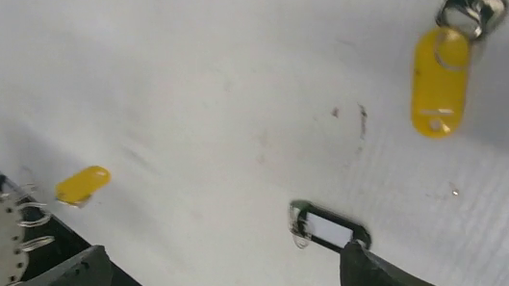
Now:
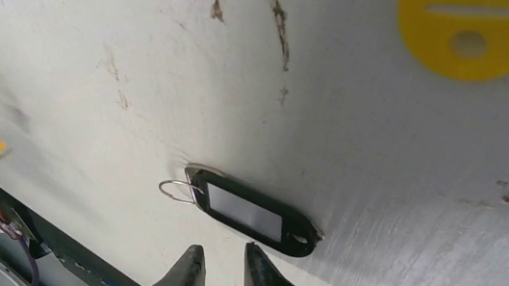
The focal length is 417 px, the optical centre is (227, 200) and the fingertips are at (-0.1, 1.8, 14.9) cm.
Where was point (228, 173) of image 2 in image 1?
[319, 202]
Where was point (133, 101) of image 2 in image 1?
[269, 159]
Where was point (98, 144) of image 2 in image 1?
[226, 190]
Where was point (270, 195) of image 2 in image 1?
[343, 213]
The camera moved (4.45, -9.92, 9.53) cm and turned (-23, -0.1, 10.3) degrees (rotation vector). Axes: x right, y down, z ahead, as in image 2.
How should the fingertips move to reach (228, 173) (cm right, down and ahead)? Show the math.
Match in image 1: (319, 202)
Lens distortion: small
Without the rotation = (319, 202) rotated by (23, 0.1, -10.3) degrees = (311, 7)
Parallax in y = 7 − 173 = -166 px
Pixels from centre = 7 − 200 = -193 px
Depth = (focal length × move down − pixels from centre × move ahead) ÷ parallax = (417 × (-9.92) − (-193) × 9.53) ÷ (-166) = (-4136.64 − (-1839.29)) ÷ (-166) = -2297.35 ÷ (-166) = 13.8 cm
Right of the camera = (x − centre x) × depth ÷ focal length = (228 − 227) × 13.8 ÷ 417 = 0.0 cm
Down from the camera = (y − centre y) × depth ÷ focal length = (173 − 200) × 13.8 ÷ 417 = -0.9 cm
From the fingertips = (right, down, depth) − fingertips = (0.0, -0.9, 13.8) − (-0.1, 1.8, 14.9) = (0.1, -2.7, -1.1) cm
Would closing now pinch that exact spot? no
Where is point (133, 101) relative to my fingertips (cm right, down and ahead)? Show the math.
Match in image 1: (269, 159)
Lens distortion: small
Without the rotation = (269, 159) rotated by (23, 0.1, -10.3) degrees = (250, -35)
Parallax in y = -35 − 101 = -136 px
Pixels from centre = -35 − 200 = -235 px
Depth = (focal length × move down − pixels from centre × move ahead) ÷ parallax = (417 × (-9.92) − (-235) × 9.53) ÷ (-136) = (-4136.64 − (-2239.55)) ÷ (-136) = -1897.09 ÷ (-136) = 13.9 cm
Right of the camera = (x − centre x) × depth ÷ focal length = (133 − 227) × 13.9 ÷ 417 = -3.1 cm
Down from the camera = (y − centre y) × depth ÷ focal length = (101 − 200) × 13.9 ÷ 417 = -3.3 cm
From the fingertips = (right, down, depth) − fingertips = (-3.1, -3.3, 13.9) − (-0.1, 1.8, 14.9) = (-3.0, -5.1, -1.0) cm
Would closing now pinch that exact spot? no
